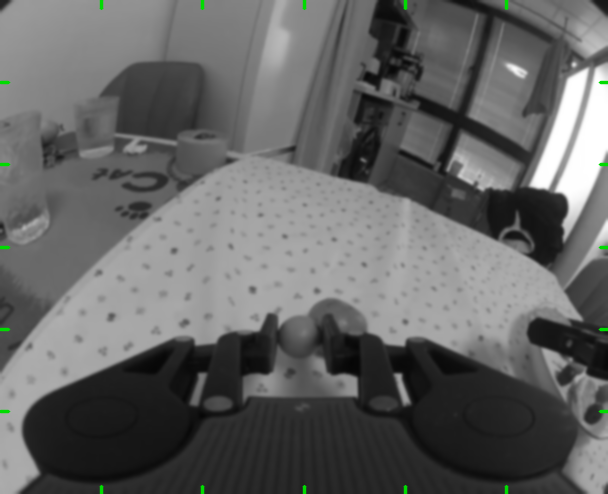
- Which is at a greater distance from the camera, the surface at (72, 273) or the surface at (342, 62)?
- The surface at (342, 62)
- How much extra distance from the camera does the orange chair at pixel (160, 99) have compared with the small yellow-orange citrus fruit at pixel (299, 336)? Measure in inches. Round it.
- 26 in
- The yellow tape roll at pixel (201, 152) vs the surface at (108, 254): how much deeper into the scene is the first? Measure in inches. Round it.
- 6 in
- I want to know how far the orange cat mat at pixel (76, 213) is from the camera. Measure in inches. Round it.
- 10 in
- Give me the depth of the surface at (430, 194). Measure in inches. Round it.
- 99 in
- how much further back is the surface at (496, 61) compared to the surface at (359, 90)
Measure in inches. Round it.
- 14 in
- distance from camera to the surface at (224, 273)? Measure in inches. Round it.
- 9 in
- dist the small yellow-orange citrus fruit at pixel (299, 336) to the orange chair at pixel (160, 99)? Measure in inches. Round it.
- 40 in
